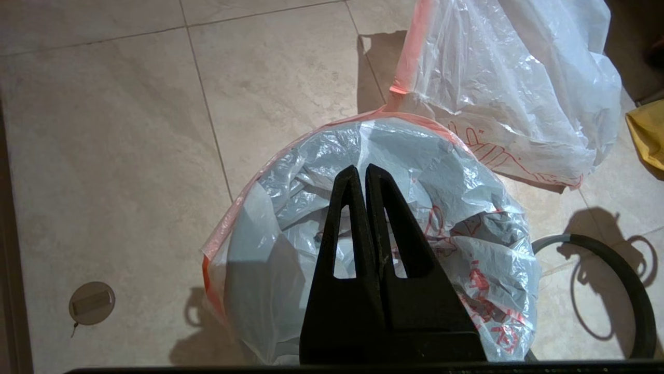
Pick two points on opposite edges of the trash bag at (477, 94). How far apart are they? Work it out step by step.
Actual size ~ 30.9 cm
Opposite edges: (390, 94), (620, 94)
Apparent size = 620 - 390 = 230 px
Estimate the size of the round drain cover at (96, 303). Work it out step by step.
Actual size ~ 6.1 cm
Opposite edges: (69, 303), (114, 303)
Apparent size = 114 - 69 = 45 px
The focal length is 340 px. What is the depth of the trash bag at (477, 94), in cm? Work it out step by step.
Distance = focal length * actual size / apparent size = 340 * 30.9 / 230 = 45.7 cm
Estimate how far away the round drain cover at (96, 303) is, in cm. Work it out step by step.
Distance = focal length * actual size / apparent size = 340 * 6.1 / 45 = 46.1 cm
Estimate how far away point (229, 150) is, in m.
0.575
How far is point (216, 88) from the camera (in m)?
0.605
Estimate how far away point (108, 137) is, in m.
0.555
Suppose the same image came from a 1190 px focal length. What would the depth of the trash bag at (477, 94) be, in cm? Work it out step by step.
Distance = focal length * actual size / apparent size = 1190 * 30.9 / 230 = 159.9 cm
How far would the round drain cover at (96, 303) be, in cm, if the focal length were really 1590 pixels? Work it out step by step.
Distance = focal length * actual size / apparent size = 1590 * 6.1 / 45 = 215.5 cm
